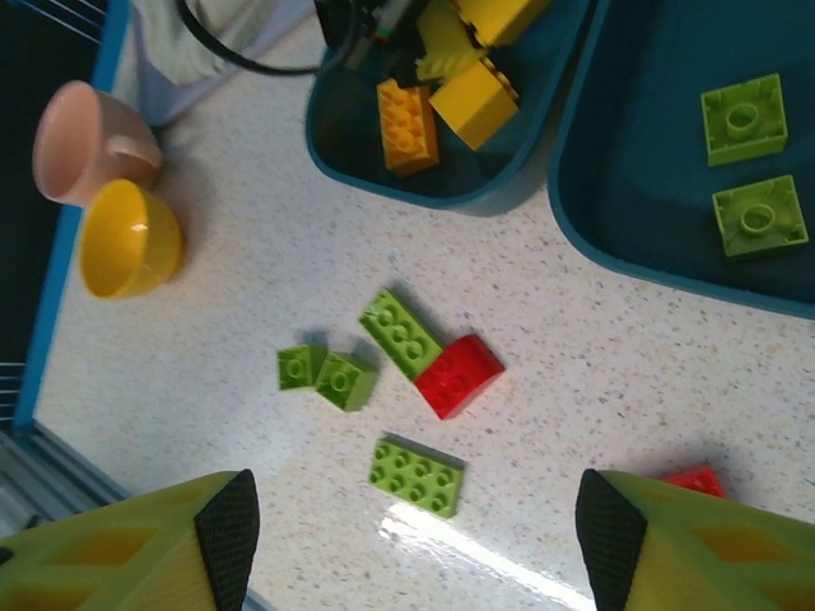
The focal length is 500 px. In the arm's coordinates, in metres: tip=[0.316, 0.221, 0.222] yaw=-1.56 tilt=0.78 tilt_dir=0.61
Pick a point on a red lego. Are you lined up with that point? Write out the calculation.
Red lego: pixel (465, 368)
Going straight down, the gripper lands at: (603, 425)
Offset right in the picture ≈ -0.075 m
Offset up in the picture ≈ 0.034 m
Picture right, in the arm's axes = (cos(yaw), sin(yaw)) = (cos(-1.56), sin(-1.56)) = (0.011, -1.000)
Picture up, in the arm's axes = (-sin(yaw), cos(yaw)) = (1.000, 0.011)
Move = offset right * picture right + offset up * picture up = -0.075 * (0.011, -1.000) + 0.034 * (1.000, 0.011) = (0.033, 0.075) m
Goal = tip + move = (0.316, 0.221) + (0.033, 0.075) = (0.349, 0.296) m
Distance to move = sqrt(0.033^2 + 0.075^2) = 0.082 m
Lined up (within 0.02 m)? 0.082 >= 0.02, so no
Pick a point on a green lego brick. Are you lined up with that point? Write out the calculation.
Green lego brick: pixel (745, 121)
Going straight down, the gripper lands at: (603, 425)
Offset right in the picture ≈ 0.080 m
Offset up in the picture ≈ 0.146 m
Picture right, in the arm's axes = (cos(yaw), sin(yaw)) = (cos(-1.56), sin(-1.56)) = (0.011, -1.000)
Picture up, in the arm's axes = (-sin(yaw), cos(yaw)) = (1.000, 0.011)
Move = offset right * picture right + offset up * picture up = 0.080 * (0.011, -1.000) + 0.146 * (1.000, 0.011) = (0.147, -0.078) m
Goal = tip + move = (0.316, 0.221) + (0.147, -0.078) = (0.463, 0.143) m
Distance to move = sqrt(0.147^2 + (-0.078)^2) = 0.166 m
Lined up (within 0.02 m)? 0.166 >= 0.02, so no
